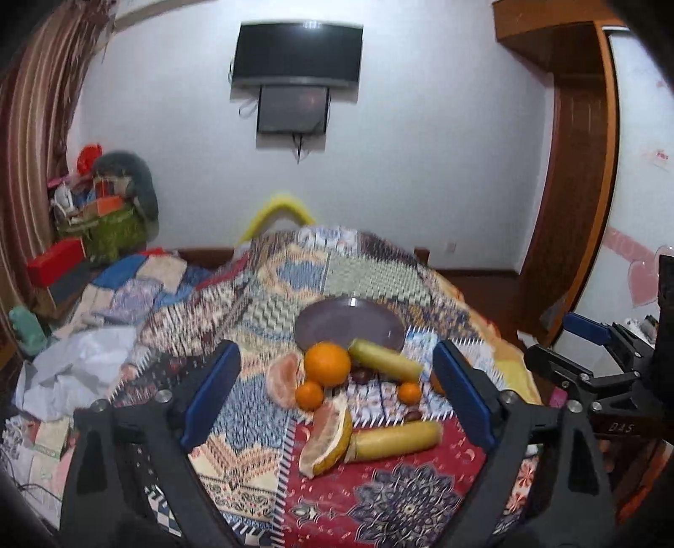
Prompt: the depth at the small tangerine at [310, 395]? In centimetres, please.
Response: 29.9 cm

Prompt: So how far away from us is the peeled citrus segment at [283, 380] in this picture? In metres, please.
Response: 0.323 m

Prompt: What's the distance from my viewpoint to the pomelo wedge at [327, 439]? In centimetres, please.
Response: 23.1 cm

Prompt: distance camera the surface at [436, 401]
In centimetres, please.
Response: 31.8 cm

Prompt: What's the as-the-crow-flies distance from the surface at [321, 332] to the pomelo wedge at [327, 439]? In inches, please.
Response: 8.8 in

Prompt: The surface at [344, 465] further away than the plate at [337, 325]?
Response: No

